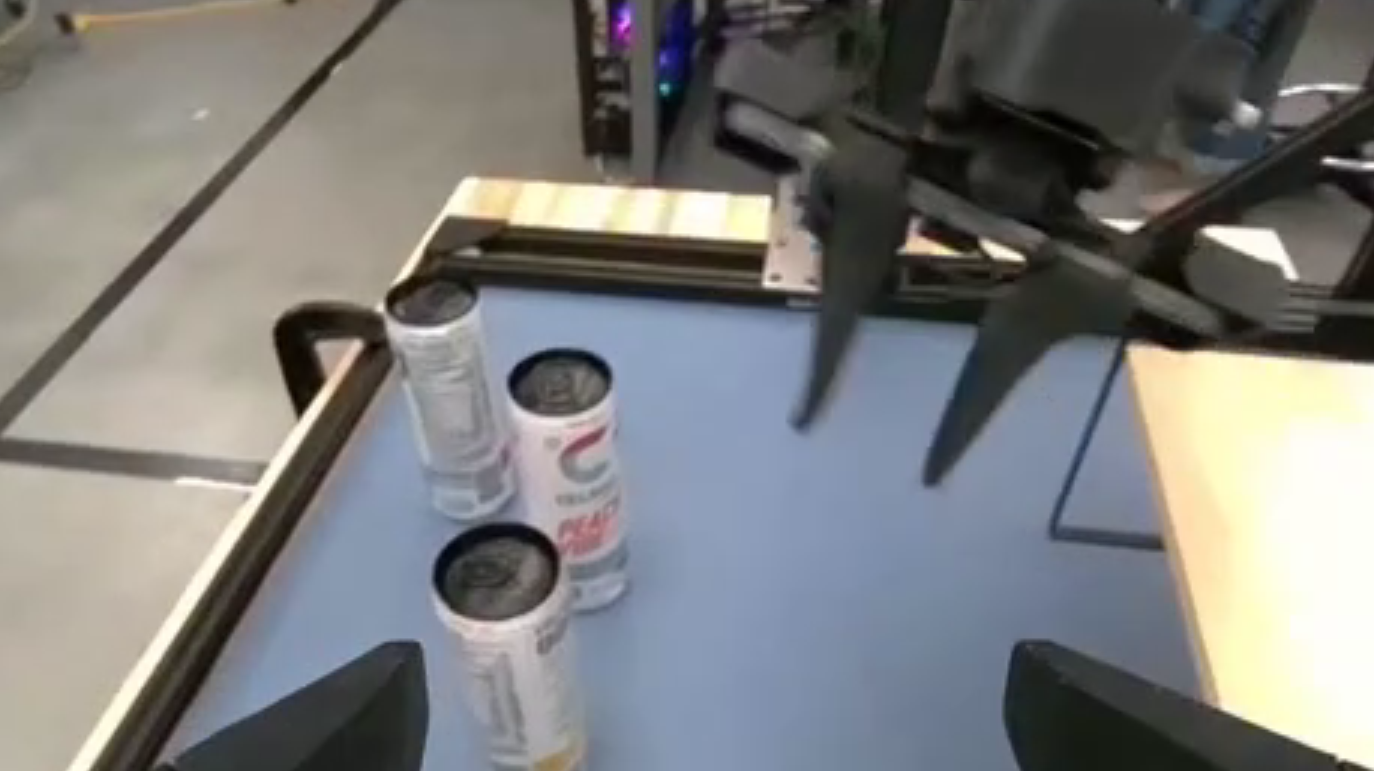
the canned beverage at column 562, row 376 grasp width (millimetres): 56
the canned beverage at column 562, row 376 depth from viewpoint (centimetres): 52
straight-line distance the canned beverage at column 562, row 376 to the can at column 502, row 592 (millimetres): 145
